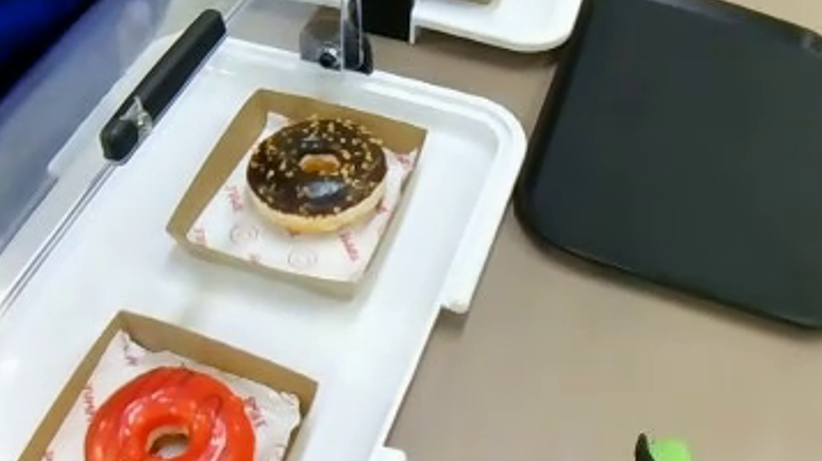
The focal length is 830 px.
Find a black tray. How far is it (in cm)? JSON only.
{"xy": [696, 144], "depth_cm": 60.6}
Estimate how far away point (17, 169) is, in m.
0.361
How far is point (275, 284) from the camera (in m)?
0.524
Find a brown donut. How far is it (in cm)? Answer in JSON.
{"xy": [318, 174], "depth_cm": 54.7}
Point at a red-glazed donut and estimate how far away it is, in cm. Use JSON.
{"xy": [169, 402], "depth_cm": 43.4}
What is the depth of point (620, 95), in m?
0.637
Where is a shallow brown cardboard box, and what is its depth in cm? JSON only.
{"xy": [399, 137], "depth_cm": 58.0}
